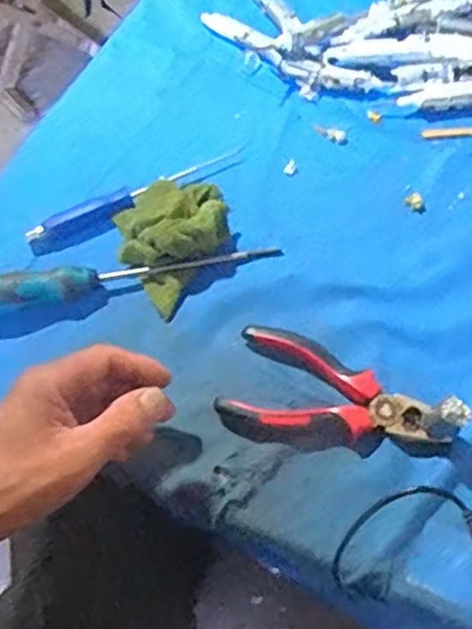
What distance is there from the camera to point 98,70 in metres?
0.657

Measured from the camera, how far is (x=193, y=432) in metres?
0.482

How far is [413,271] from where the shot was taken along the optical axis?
1.714 feet

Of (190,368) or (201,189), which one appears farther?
(201,189)

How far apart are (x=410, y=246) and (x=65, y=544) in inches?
13.23

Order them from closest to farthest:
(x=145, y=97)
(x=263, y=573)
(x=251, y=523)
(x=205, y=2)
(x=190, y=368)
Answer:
(x=251, y=523), (x=190, y=368), (x=145, y=97), (x=205, y=2), (x=263, y=573)

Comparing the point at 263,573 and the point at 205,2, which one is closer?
the point at 205,2

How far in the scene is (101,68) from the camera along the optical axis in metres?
0.660

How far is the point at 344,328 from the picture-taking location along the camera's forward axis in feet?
1.651

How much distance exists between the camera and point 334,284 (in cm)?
52.2

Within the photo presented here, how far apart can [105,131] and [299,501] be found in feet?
1.191

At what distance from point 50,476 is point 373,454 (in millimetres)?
207

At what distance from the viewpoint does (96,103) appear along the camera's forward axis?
2.061 ft

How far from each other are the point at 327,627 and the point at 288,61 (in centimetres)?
77.5

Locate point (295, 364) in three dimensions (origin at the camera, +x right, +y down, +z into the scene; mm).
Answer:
(43, 36, 497)

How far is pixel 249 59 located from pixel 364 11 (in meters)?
0.130

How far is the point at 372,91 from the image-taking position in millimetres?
614

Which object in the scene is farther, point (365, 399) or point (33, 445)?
point (365, 399)

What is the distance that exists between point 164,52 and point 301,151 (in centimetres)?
18.5

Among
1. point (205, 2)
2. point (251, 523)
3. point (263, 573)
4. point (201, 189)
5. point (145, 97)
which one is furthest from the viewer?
point (263, 573)

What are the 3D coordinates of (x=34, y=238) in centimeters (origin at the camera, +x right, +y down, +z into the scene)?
(-16.5, -6.3, 56.2)

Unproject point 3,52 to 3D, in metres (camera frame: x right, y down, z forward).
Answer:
(-0.543, -0.612, 1.559)

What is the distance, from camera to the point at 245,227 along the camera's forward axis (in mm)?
563
